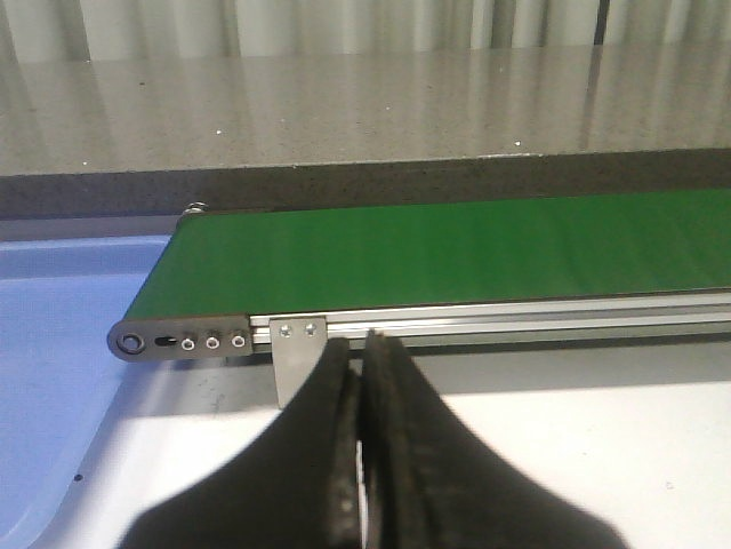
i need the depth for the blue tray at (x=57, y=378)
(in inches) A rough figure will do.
About 15 inches.
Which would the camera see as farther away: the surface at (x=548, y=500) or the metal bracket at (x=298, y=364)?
The metal bracket at (x=298, y=364).
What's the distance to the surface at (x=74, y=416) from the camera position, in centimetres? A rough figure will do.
About 36 centimetres.
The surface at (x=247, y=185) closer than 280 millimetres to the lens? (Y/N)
N.
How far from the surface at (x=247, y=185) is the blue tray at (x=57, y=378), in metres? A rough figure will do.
About 0.21 metres.
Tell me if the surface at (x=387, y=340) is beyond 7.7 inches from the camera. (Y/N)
N.
